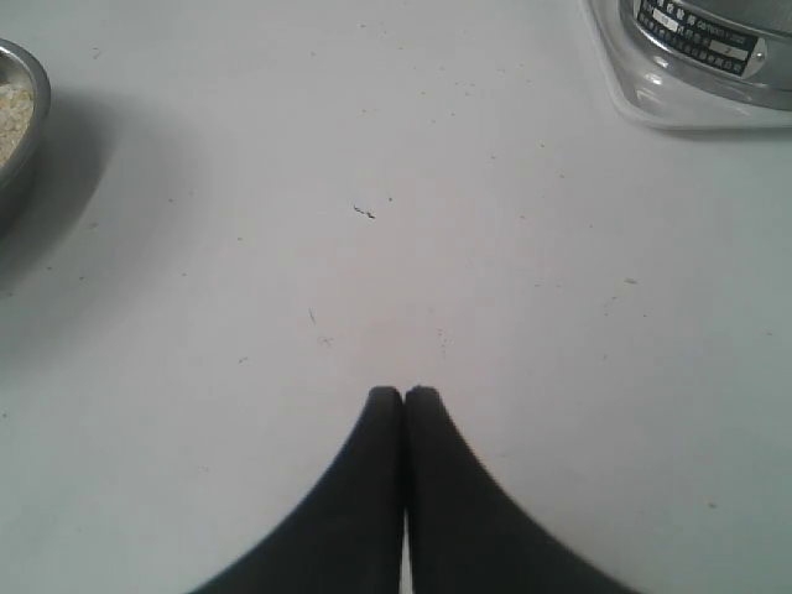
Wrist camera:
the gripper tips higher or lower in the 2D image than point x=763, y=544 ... higher
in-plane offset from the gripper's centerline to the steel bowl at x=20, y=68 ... left: 21.9 centimeters, up: 5.6 centimeters
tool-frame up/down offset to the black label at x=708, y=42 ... up: 7.0 centimeters
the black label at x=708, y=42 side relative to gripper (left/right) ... right
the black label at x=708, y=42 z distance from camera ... 34.9 centimeters
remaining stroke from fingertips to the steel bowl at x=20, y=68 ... 27.4 centimeters
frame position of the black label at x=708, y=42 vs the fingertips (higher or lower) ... higher
